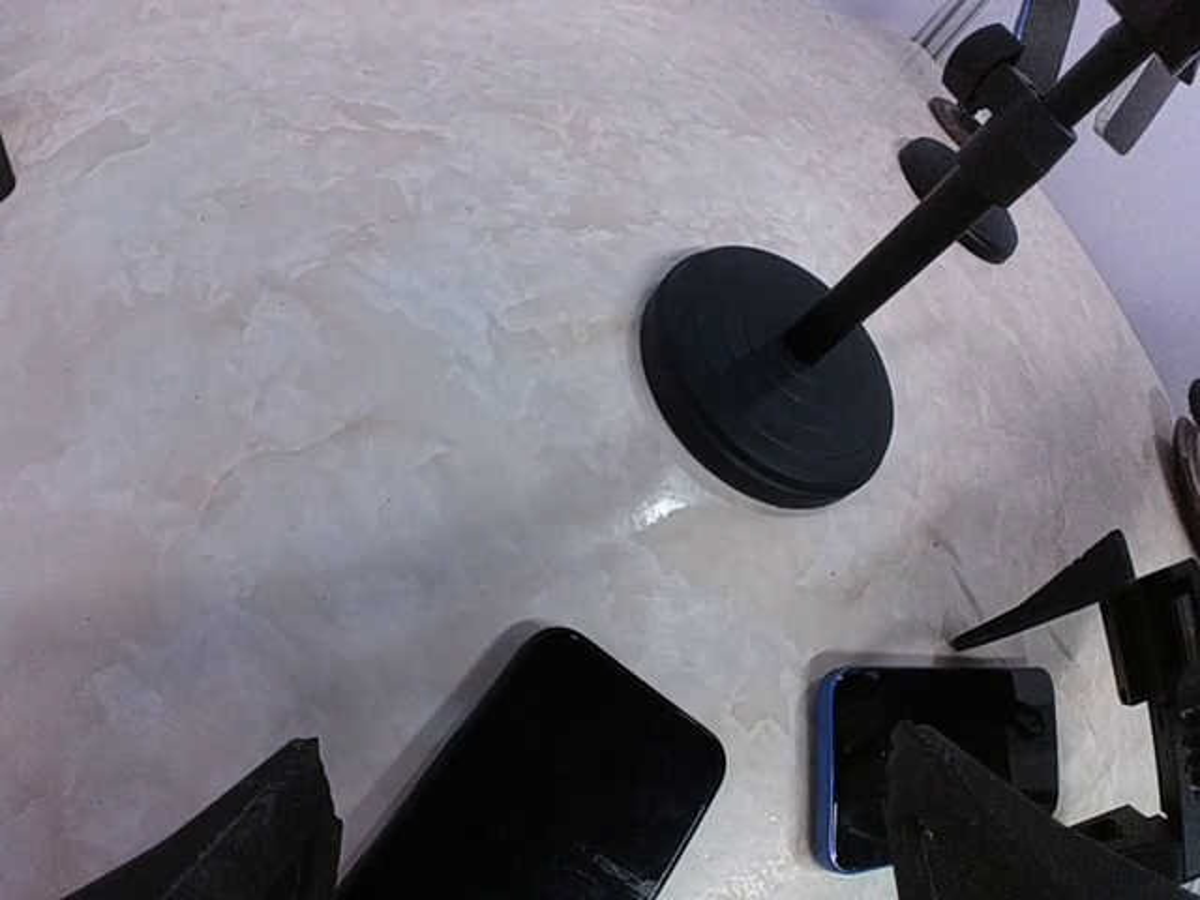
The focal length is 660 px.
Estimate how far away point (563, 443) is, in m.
0.209
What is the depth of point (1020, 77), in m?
0.134
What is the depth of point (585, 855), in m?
0.152
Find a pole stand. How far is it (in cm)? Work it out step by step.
Position in the image: (794, 432)
Edges: (672, 270), (860, 486)
Span in the image = √((860 - 672)² + (486 - 270)²) = 286 px
Real span ≈ 10.7 cm
Depth = focal length · real span / span in the image = 660 · 10.7 / 286 = 24.7 cm
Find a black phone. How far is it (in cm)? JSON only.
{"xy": [572, 788], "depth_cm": 15.9}
